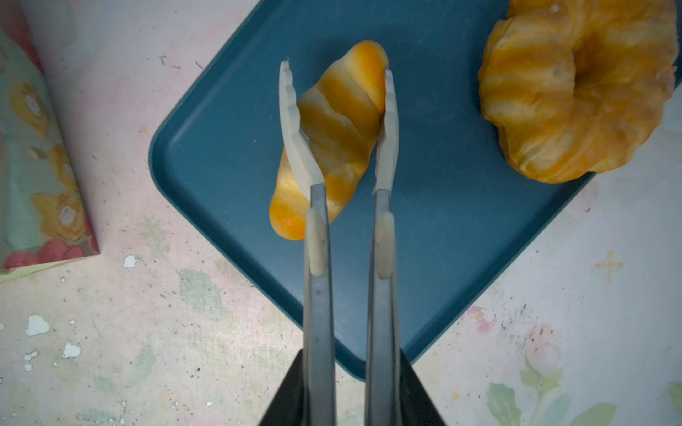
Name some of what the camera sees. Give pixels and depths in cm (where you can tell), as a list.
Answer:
- tray (221, 147): 19.5 cm
- ring (575, 88)
- long roll (340, 121): 13.7 cm

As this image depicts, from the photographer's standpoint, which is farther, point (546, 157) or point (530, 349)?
point (530, 349)

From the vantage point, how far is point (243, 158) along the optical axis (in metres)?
0.196

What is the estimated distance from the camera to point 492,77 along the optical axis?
166mm

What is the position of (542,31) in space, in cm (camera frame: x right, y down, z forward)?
(12.2, -11.3, 15.1)

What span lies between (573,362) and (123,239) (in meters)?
0.414

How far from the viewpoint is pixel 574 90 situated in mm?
175

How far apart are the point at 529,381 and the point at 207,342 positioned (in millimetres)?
294

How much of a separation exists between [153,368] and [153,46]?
0.256 m

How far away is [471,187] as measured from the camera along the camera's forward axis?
0.199 m

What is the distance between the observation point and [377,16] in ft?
0.606

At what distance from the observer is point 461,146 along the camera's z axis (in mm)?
195

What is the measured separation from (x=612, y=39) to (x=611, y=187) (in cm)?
11.0

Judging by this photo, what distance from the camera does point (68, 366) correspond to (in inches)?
8.39

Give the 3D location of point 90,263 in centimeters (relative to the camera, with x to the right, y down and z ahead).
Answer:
(-22.1, 3.2, 20.6)

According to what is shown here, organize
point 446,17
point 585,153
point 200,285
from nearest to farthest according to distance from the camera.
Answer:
1. point 585,153
2. point 446,17
3. point 200,285

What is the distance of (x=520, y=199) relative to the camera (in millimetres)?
201

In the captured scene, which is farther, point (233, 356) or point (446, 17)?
point (233, 356)
